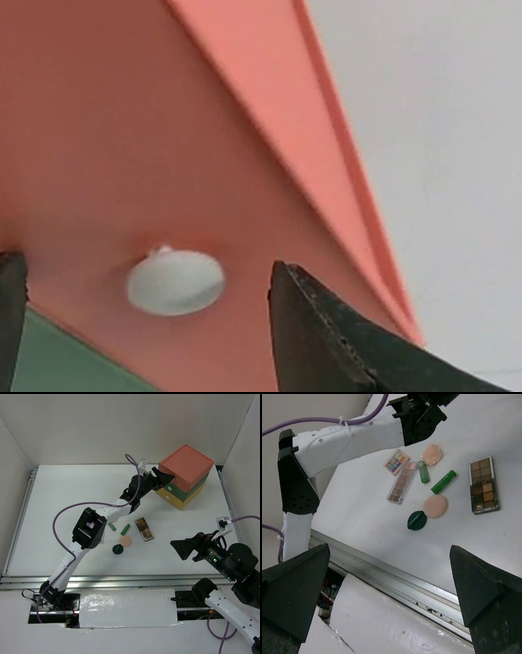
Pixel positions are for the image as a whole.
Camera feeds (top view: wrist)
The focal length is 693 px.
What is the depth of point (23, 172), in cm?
12.7
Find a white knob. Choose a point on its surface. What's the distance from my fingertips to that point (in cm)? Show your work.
Where the fingertips would meet: at (142, 275), depth ≈ 14.9 cm
White knob: at (175, 282), depth ≈ 15.3 cm
Forward = object depth − fingertip depth = 15.3 − 14.9 = 0.4 cm
Right of the fingertips ≈ 0.7 cm
Down from the fingertips ≈ 0.2 cm
Straight-line distance = √(forward² + right² + down²) = √(0.4² + 0.7² + 0.2²) = 0.8 cm
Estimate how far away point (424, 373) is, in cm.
8.6
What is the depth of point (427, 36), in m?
0.478
